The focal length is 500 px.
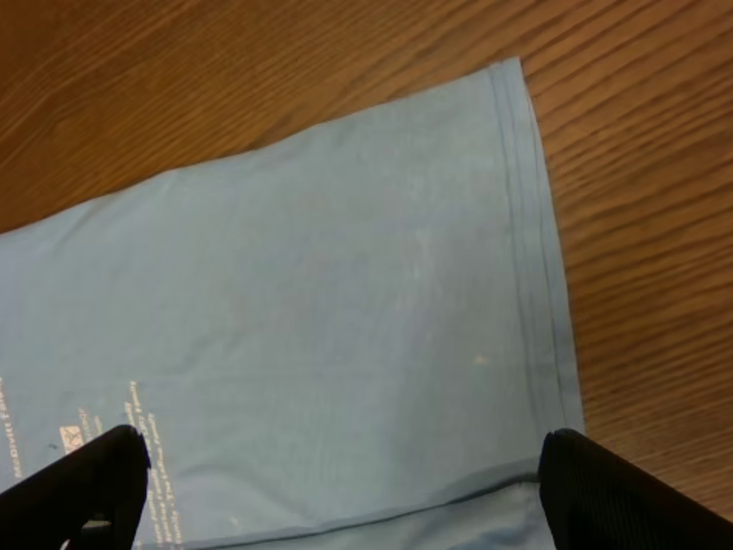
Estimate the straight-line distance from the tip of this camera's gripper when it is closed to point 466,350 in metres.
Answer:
0.183

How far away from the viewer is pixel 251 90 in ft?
0.954

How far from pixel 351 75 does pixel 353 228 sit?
8.5 centimetres

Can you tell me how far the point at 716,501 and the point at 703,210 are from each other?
0.458 feet

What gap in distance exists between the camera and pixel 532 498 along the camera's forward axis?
26.5 cm

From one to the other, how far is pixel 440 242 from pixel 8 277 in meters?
0.311

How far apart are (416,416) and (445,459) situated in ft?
0.091

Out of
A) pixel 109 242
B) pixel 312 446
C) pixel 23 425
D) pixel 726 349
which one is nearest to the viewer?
pixel 726 349

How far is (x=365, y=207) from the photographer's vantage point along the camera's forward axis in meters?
0.278

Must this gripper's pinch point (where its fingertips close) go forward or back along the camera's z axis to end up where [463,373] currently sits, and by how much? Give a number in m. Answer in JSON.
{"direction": "forward", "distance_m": 0.175}

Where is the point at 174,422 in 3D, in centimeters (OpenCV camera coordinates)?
(-12.5, 9.6, 31.8)

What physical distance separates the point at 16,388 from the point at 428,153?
13.28 inches

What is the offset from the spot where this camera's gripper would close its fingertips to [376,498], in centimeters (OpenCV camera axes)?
(1.0, 9.5, 19.2)

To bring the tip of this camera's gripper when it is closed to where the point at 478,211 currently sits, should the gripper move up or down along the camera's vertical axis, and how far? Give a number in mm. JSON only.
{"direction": "up", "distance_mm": 68}

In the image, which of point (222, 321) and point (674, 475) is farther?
point (222, 321)

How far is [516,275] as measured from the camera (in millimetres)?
260

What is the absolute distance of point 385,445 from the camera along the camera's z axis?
283mm

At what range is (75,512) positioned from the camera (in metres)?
0.069

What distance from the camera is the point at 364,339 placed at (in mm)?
283

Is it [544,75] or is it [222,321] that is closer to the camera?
[544,75]

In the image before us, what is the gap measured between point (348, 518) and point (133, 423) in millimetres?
157

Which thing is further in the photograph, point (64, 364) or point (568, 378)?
point (64, 364)

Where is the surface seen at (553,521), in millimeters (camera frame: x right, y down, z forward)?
(34, 45, 92)

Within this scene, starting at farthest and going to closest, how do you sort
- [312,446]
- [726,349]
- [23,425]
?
[23,425]
[312,446]
[726,349]

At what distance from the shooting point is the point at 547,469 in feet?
0.308

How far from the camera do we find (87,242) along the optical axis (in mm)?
327

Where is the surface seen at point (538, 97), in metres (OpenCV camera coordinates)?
(0.086, -0.090, 0.253)
